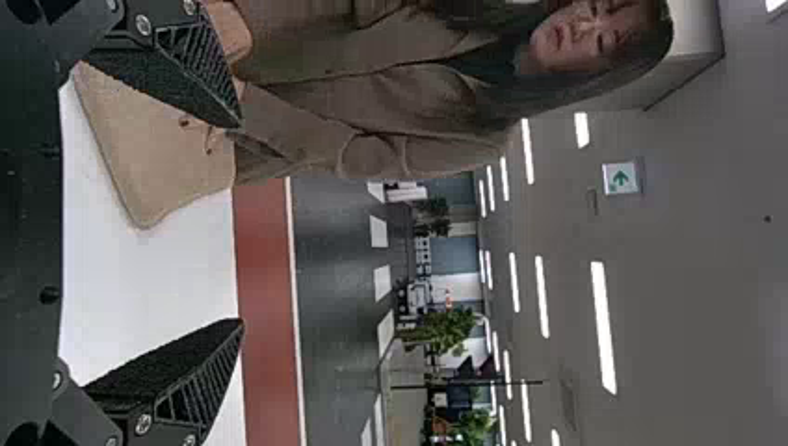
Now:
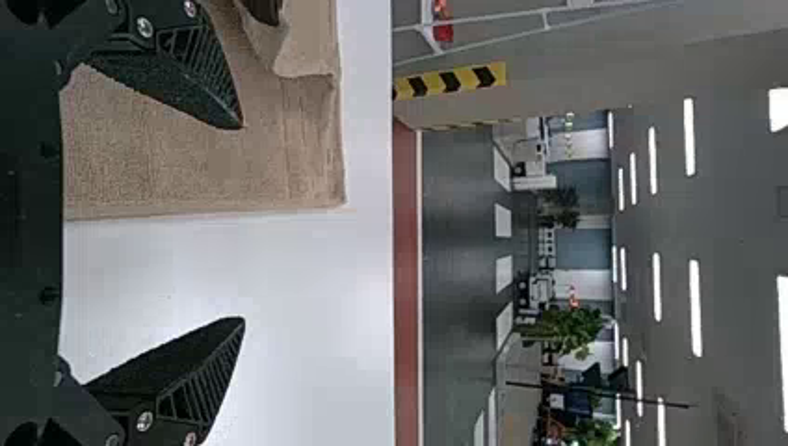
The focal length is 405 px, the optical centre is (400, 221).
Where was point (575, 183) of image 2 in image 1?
[443, 193]
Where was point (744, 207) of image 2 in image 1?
[567, 208]
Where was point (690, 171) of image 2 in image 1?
[530, 180]
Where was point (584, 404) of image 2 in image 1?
[465, 398]
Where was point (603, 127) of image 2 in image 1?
hidden
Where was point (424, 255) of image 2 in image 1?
[297, 269]
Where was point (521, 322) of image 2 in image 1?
[402, 328]
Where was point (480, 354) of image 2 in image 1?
[362, 362]
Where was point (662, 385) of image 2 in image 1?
[524, 368]
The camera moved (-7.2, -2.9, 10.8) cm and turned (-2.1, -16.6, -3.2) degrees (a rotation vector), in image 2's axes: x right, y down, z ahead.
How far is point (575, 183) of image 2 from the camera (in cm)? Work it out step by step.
In image 1: (443, 193)
Lens distortion: small
Without the rotation = (443, 193) rotated by (2.1, 16.6, 3.2) degrees = (572, 181)
Parallax in x = 572 - 575 = -3 px, too small to triangulate
Estimated depth: about 1435.9 cm
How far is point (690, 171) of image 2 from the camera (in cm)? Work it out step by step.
In image 1: (530, 180)
Lens distortion: small
Without the rotation = (530, 180) rotated by (2.1, 16.6, 3.2) degrees = (681, 169)
Parallax in x = 681 - 690 = -9 px, too small to triangulate
Estimated depth: about 545.9 cm
